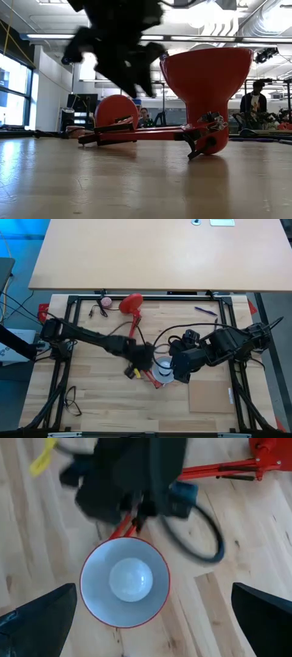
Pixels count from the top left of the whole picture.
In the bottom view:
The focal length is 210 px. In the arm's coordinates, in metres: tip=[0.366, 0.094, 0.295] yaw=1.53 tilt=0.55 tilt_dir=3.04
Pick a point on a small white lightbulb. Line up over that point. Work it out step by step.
Small white lightbulb: pixel (131, 579)
Spot straight below the gripper: (137, 594)
Error right in the picture ~ -0.009 m
Error up in the picture ~ 0.020 m
Picture right, in the arm's axes = (cos(yaw), sin(yaw)) = (cos(1.53), sin(1.53)) = (0.041, 0.999)
Picture up, in the arm's axes = (-sin(yaw), cos(yaw)) = (-0.999, 0.041)
Move = error right * picture right + error up * picture up = -0.009 * (0.041, 0.999) + 0.020 * (-0.999, 0.041) = (-0.020, -0.008) m
Goal = tip + move = (0.366, 0.094) + (-0.020, -0.008) = (0.346, 0.086) m
Length of the move = sqrt((-0.020)**2 + (-0.008)**2) = 0.022 m
Lined up before the move (within 0.02 m)? 0.022 >= 0.02, so no
